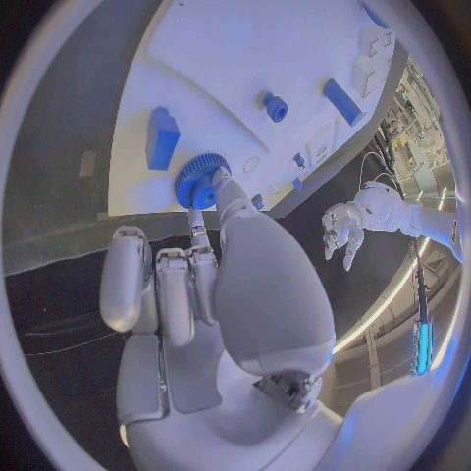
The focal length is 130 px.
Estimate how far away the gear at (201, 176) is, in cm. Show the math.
True size ~ 5.4 cm
Endpoints: (186, 208), (213, 153)
Size in the image = sqrt((213 - 186)**2 + (208 - 153)**2) = 61 px
Distance = focal length * true size / size in the image = 130 * 5.4 / 61 = 11.5 cm
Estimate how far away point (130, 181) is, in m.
0.086
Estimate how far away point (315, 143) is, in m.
0.170
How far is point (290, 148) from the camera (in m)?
0.168
